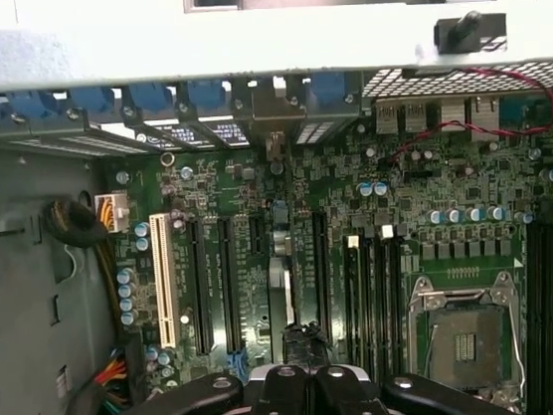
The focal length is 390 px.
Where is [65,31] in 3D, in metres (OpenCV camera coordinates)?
(-0.055, -0.046, 0.103)

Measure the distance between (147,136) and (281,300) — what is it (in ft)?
0.335

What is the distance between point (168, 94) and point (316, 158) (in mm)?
134

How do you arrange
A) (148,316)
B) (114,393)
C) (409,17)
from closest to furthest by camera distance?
(409,17) < (114,393) < (148,316)

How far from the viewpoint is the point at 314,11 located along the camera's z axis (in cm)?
10.3

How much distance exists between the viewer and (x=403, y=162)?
0.253 meters

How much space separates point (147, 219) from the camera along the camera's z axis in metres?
0.256

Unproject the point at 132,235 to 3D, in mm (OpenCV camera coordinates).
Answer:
(-94, 18, 256)

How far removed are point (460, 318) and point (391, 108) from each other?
0.147 m

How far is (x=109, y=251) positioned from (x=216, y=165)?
0.087 m

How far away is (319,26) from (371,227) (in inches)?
6.24

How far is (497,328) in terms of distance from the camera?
0.849 feet

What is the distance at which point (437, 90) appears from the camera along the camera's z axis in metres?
0.210

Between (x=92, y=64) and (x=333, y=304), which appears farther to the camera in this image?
(x=333, y=304)

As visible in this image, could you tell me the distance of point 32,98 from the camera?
5.23 inches

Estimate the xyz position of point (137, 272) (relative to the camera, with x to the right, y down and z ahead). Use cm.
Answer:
(-9.1, 4.2, 25.6)

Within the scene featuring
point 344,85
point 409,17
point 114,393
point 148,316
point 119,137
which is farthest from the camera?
point 148,316

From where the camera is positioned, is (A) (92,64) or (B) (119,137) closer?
(A) (92,64)

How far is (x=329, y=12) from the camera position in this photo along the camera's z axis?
0.339ft

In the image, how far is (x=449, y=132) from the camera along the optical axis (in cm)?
25.4

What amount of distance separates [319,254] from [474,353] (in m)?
0.128

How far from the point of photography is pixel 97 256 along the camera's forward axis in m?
0.248

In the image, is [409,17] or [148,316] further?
[148,316]
